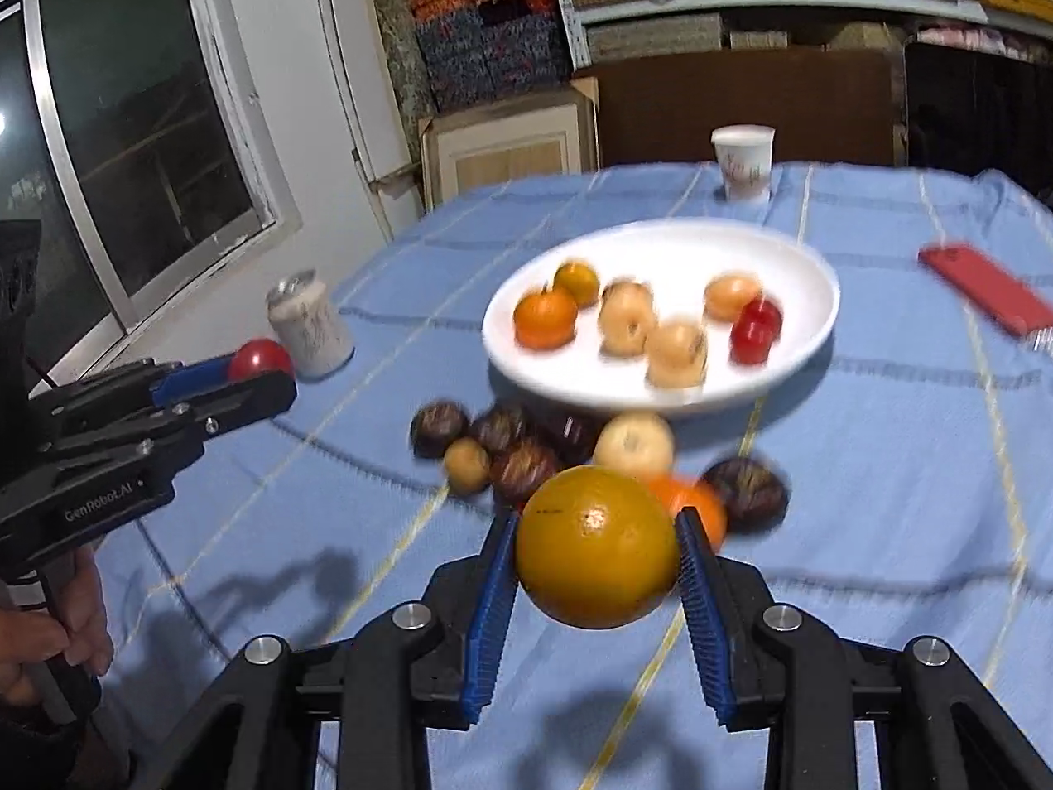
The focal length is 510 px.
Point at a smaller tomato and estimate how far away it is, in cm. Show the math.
Location: (680, 494)
Endpoints: (662, 476), (725, 531)
Size in pixels = √((725 − 662)² + (531 − 476)²) = 84 px
Physical size ≈ 3.6 cm
Depth = focal length × physical size / size in pixels = 510 × 3.6 / 84 = 21.9 cm
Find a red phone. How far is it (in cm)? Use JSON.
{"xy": [1002, 296], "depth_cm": 32.2}
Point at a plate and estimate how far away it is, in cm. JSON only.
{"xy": [671, 255], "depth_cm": 44.4}
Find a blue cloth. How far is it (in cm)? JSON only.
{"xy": [938, 454], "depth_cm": 23.9}
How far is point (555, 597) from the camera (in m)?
0.104
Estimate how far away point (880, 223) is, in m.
0.471
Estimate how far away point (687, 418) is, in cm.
30.2
